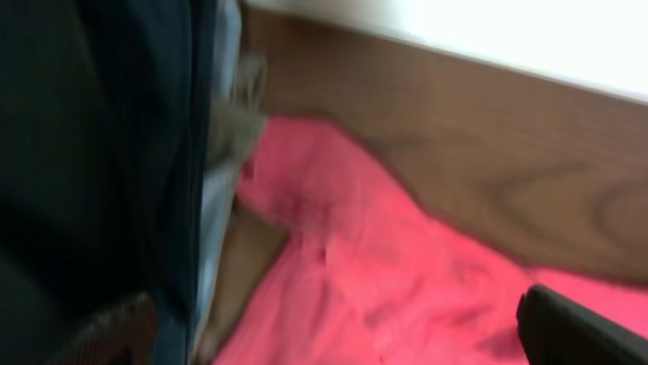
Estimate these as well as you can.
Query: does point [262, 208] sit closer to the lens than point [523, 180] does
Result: Yes
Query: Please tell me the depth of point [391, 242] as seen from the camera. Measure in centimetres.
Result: 25.5 cm
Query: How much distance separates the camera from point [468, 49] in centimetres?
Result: 27.4 cm
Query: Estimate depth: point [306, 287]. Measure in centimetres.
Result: 24.1 cm
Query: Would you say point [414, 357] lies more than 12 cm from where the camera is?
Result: Yes
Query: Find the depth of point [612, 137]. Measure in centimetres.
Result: 30.6 cm
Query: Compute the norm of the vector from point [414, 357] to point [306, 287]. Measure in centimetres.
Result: 8.5 cm
